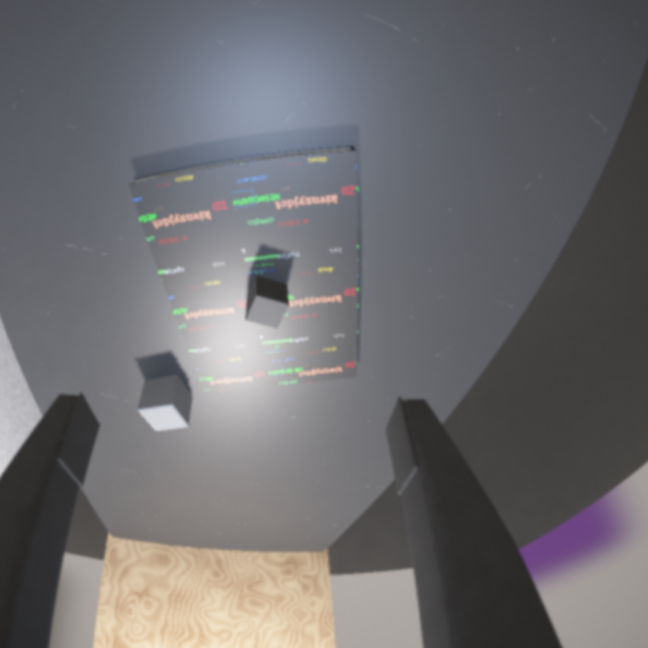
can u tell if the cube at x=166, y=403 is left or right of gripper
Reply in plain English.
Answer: Measured against the claw, the cube at x=166, y=403 lies left.
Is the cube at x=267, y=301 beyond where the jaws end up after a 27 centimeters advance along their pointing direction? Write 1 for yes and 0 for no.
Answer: 0
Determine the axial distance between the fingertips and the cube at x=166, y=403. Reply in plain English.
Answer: The fingertips would draw level with the cube at x=166, y=403 after a forward move of 15.5 centimeters.
